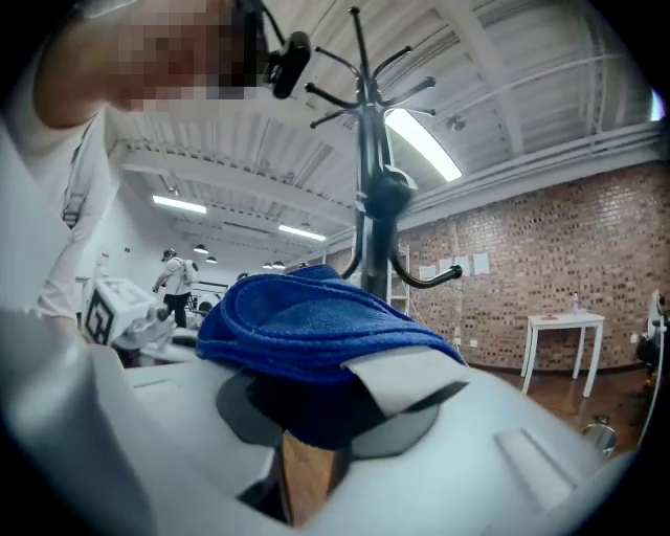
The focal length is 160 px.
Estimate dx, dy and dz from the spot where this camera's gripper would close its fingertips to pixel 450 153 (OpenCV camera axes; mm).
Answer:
(1565, -1519, 1441)

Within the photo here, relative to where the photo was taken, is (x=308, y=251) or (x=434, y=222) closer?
(x=434, y=222)

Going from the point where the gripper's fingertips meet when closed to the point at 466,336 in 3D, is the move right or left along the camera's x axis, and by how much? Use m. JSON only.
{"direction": "right", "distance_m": 1.786}

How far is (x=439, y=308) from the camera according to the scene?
6.739 ft

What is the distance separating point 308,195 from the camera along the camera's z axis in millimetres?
2858

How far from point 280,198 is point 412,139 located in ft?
7.285

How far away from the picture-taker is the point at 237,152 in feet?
6.019

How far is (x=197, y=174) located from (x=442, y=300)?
4.259m

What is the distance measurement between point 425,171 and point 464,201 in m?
0.745

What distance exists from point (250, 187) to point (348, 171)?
5.319 feet

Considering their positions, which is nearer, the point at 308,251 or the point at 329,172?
the point at 329,172

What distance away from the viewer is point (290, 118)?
3.917ft

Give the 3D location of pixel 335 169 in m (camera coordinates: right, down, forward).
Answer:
(0.039, -1.481, 2.247)

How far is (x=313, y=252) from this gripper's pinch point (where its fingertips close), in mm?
5335

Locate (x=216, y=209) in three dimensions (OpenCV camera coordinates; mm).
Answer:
(-3100, -1436, 3517)

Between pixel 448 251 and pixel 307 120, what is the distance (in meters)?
2.504

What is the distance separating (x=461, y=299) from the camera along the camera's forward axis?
1.804 metres

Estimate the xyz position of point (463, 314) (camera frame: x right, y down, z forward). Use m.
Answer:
(1.770, 0.690, 1.737)

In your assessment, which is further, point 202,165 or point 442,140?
point 202,165

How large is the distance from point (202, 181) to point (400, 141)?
9.803 ft

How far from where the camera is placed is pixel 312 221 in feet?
13.802

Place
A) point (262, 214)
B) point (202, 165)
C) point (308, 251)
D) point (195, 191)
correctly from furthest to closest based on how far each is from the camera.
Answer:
point (308, 251) > point (262, 214) > point (195, 191) > point (202, 165)

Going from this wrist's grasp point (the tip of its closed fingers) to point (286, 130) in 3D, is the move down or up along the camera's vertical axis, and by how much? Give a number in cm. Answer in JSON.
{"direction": "up", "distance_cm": 169.8}

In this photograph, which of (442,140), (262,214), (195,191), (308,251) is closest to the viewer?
(442,140)

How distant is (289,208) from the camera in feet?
11.686

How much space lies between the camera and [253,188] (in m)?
2.349

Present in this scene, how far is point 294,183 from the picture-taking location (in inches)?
103.85
